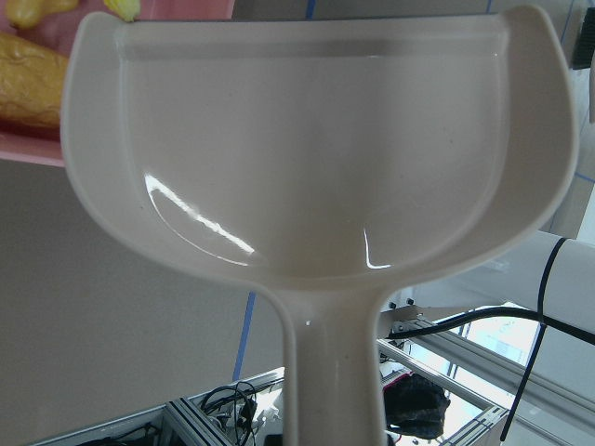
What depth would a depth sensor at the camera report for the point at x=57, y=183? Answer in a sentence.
The depth of the point at x=57, y=183 is 34.6cm.
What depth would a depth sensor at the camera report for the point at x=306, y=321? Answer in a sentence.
The depth of the point at x=306, y=321 is 14.1cm.
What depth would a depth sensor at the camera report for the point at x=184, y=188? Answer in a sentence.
The depth of the point at x=184, y=188 is 20.8cm.
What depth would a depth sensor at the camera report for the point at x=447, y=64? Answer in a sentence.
The depth of the point at x=447, y=64 is 21.2cm.
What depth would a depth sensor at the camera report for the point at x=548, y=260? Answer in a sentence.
The depth of the point at x=548, y=260 is 62.4cm.
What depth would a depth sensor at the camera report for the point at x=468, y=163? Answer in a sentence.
The depth of the point at x=468, y=163 is 20.8cm.
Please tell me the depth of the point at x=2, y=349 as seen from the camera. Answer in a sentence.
The camera's distance to the point at x=2, y=349 comes out to 35.1cm.
